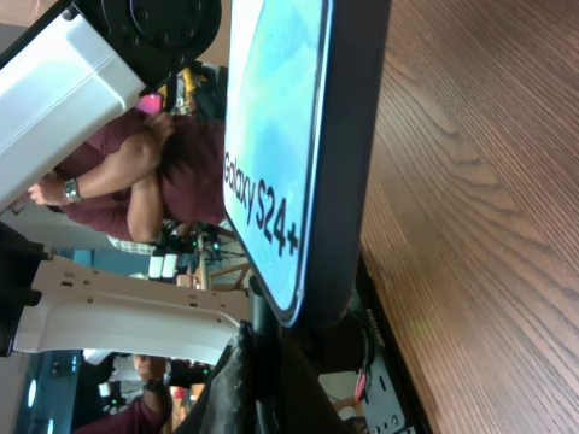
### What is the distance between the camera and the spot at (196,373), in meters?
~1.471 m

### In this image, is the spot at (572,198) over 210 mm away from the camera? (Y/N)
Y

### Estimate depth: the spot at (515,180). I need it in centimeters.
~31.0 cm

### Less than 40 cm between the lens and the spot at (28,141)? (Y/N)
Y

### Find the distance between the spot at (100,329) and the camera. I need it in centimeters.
~30.2 cm

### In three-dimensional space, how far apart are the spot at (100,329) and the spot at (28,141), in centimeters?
~15.7 cm

